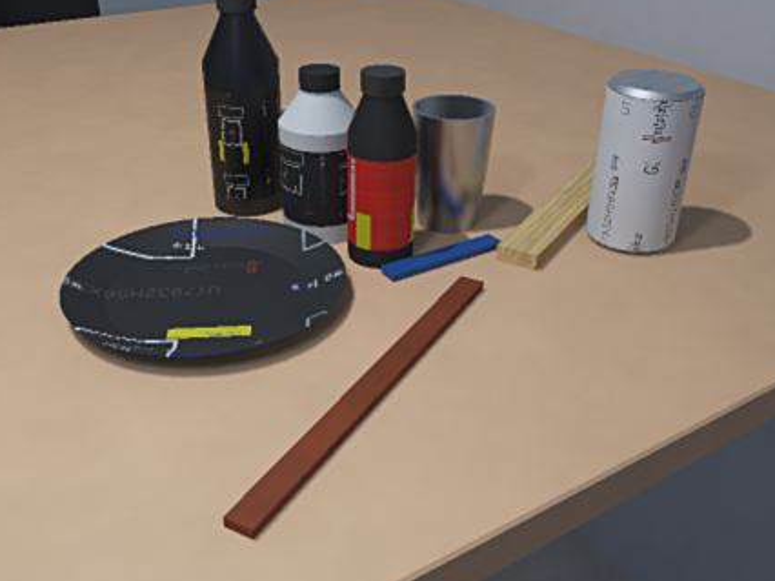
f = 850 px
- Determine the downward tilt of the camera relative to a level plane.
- 30°.
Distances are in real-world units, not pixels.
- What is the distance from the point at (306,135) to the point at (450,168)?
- 10.9 cm.
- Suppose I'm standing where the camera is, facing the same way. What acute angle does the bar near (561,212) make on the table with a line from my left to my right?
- 59°.
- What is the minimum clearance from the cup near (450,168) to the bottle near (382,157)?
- 2.4 cm.
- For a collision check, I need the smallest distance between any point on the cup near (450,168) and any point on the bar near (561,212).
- 3.6 cm.
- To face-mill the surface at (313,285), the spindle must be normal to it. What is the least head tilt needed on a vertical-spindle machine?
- 21°.
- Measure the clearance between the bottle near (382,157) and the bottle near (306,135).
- 0.7 cm.
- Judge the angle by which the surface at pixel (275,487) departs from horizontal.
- 1°.
